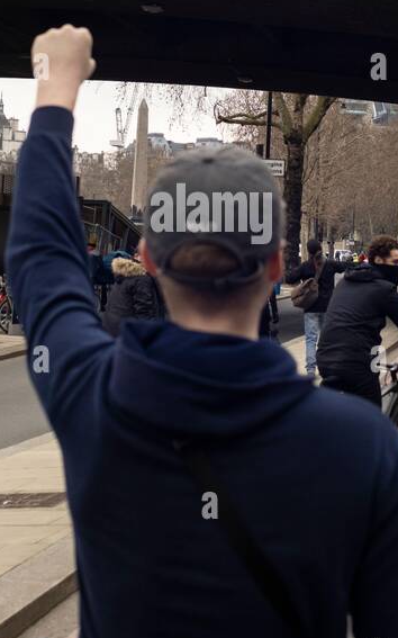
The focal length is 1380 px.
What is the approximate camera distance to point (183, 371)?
1900mm

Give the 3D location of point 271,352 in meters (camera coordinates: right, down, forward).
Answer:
(0.10, 0.05, 1.97)

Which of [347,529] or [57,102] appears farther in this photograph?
[57,102]

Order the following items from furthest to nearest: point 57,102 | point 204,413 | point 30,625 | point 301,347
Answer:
point 301,347
point 30,625
point 57,102
point 204,413

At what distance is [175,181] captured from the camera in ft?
6.80

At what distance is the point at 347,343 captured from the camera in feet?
30.5

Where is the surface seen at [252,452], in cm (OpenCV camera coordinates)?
(7, 18, 188)

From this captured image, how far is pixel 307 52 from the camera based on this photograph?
3850cm

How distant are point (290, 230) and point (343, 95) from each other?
9.35 metres

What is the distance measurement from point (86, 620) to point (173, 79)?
4382 centimetres

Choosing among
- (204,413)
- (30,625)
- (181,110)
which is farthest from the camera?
(181,110)

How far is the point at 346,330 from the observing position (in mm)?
9329

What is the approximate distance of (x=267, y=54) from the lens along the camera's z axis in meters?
38.2

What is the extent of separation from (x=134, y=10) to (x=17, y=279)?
32.9 m

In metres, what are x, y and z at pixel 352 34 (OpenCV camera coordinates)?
(3.87, -7.17, 34.47)

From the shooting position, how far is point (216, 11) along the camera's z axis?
32.6m

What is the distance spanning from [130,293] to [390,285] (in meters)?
2.43

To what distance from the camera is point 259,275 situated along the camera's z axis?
2.03 meters

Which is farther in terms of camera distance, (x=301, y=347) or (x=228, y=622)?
(x=301, y=347)

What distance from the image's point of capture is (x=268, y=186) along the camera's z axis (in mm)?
2038

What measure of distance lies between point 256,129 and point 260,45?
2964 cm

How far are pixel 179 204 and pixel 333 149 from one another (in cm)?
6508
